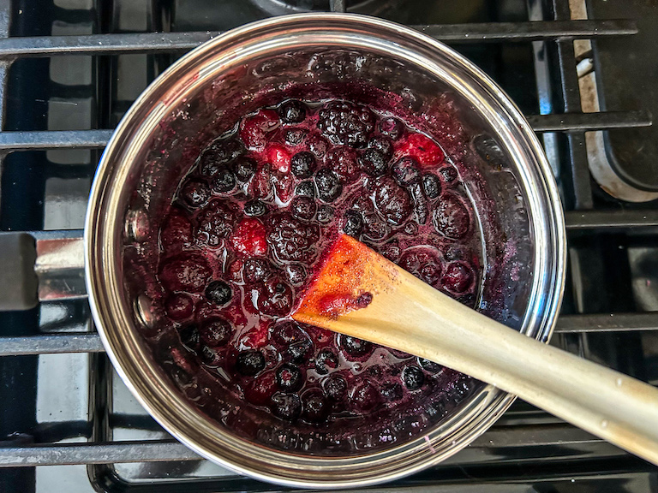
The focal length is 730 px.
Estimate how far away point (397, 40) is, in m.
0.27
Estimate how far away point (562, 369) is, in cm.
23.2
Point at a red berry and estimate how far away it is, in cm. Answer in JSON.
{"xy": [421, 150], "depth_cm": 30.9}
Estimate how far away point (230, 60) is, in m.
0.27
